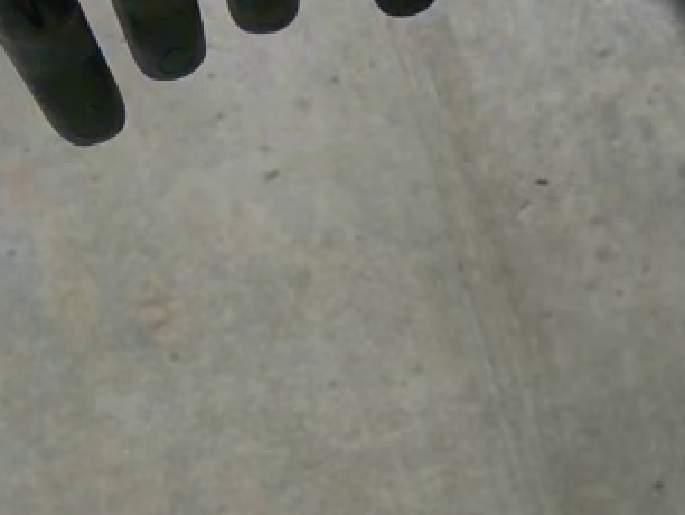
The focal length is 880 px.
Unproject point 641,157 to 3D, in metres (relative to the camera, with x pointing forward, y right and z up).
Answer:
(0.735, 0.254, 0.085)

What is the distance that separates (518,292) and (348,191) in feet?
0.524

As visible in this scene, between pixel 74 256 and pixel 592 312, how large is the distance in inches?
16.15

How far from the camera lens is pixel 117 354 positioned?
0.682 metres

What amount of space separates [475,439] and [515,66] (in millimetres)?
310

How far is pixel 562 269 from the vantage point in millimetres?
717

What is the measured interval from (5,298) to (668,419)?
53.4cm

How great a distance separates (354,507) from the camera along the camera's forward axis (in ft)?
2.233

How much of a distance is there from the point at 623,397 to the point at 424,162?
0.837ft

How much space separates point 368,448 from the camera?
687mm

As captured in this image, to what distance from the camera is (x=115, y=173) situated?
2.293 feet

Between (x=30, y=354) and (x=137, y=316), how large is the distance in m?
0.082

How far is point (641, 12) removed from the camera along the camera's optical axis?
75.1cm

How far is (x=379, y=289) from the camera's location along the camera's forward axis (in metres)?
0.704

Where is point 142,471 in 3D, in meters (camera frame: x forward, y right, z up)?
(0.673, -0.151, -0.163)

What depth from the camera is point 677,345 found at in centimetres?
71.7

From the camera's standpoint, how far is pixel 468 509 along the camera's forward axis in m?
0.687

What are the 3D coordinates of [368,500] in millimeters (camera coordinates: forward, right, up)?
(682, 20, -192)
